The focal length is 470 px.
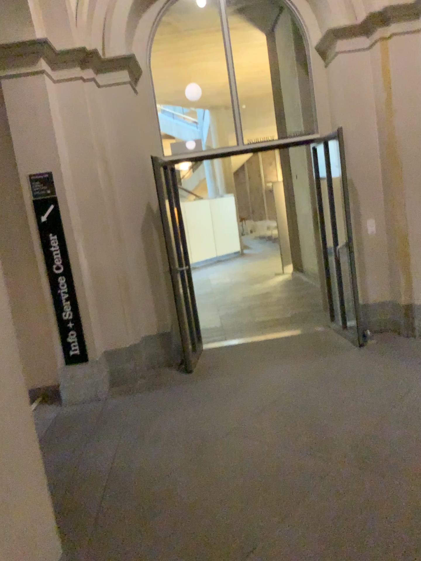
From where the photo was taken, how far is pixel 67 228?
4102 millimetres

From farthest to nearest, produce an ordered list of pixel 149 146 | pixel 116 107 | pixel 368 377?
1. pixel 149 146
2. pixel 116 107
3. pixel 368 377

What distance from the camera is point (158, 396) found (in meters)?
4.24

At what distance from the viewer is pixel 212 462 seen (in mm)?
2984

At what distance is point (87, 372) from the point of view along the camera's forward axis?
4270mm

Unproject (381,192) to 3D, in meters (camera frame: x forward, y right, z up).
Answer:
(4.75, 1.74, 0.82)

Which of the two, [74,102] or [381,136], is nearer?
[74,102]

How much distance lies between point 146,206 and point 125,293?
38.7 inches

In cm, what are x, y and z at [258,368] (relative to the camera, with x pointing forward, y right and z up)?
(460, 48, -92)

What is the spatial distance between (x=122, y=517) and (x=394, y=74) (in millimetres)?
4411

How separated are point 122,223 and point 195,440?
7.42 feet

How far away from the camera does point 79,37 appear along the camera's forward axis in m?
4.25

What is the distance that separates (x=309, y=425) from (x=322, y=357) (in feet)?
4.82

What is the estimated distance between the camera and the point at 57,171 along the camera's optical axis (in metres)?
4.03

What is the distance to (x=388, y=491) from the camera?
2480 millimetres

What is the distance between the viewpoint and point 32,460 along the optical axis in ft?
5.58

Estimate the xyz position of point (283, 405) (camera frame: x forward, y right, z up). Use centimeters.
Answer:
(369, 58, -103)

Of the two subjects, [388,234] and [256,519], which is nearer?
[256,519]

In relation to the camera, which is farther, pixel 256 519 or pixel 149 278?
pixel 149 278

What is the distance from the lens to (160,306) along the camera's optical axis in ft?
16.1

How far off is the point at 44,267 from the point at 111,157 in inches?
48.6

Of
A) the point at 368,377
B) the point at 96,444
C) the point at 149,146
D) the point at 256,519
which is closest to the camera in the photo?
the point at 256,519

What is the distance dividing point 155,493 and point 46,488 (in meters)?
0.90
